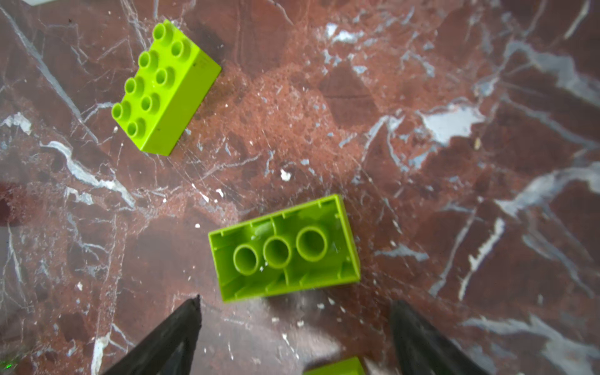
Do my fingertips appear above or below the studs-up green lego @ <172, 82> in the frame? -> below
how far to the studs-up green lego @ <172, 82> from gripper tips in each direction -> left 6.3 cm, up 8.4 cm and forward 6.5 cm
